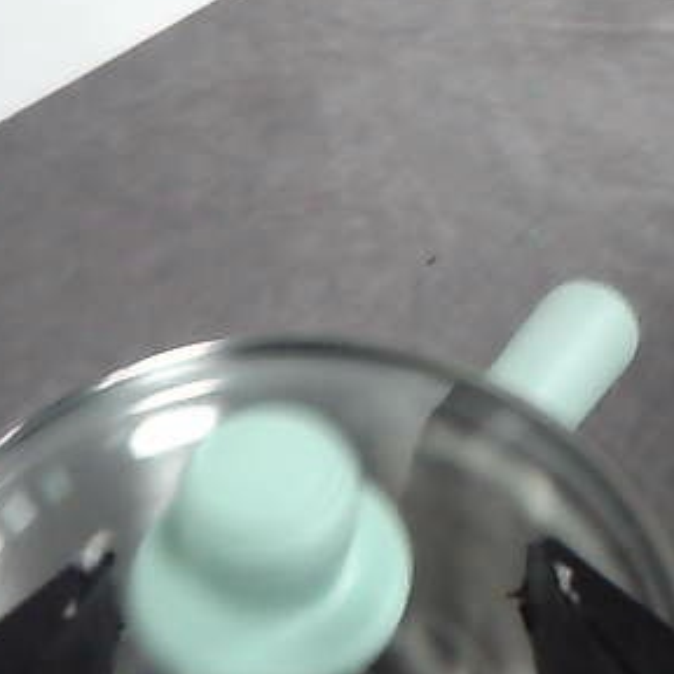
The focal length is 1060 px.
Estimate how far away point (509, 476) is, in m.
0.256
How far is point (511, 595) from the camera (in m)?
0.258
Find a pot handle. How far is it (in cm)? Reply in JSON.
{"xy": [572, 347], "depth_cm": 29.9}
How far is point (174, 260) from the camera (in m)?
0.531
